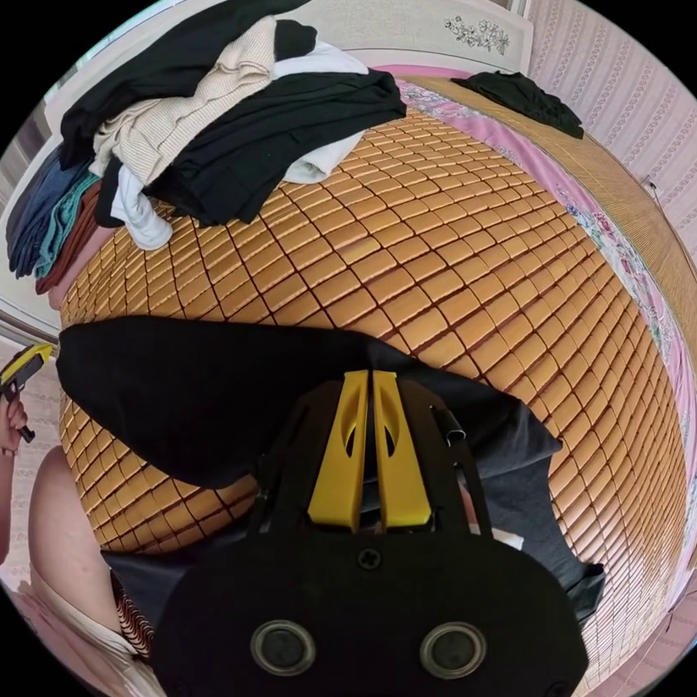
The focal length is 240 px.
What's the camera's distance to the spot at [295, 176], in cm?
~21.4 cm
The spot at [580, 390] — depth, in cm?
~14.1 cm
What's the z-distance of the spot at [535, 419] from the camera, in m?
~0.136 m
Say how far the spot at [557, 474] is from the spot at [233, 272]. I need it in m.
~0.323 m
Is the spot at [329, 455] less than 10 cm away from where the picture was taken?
Yep
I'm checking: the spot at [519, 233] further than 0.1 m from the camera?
Yep
